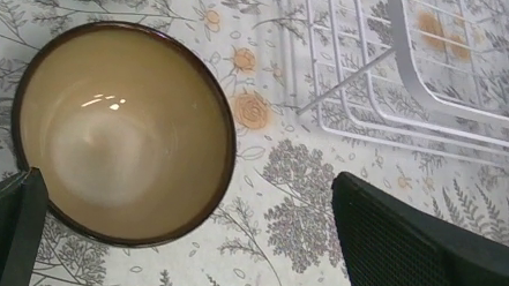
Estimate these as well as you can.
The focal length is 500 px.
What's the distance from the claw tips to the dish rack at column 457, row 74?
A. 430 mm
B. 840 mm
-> A
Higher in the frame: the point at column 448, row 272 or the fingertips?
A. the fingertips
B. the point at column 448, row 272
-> A
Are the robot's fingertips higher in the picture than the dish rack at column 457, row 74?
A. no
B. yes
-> A
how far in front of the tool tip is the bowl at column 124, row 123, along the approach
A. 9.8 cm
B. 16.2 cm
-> A
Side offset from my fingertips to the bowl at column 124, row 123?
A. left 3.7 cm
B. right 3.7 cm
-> A
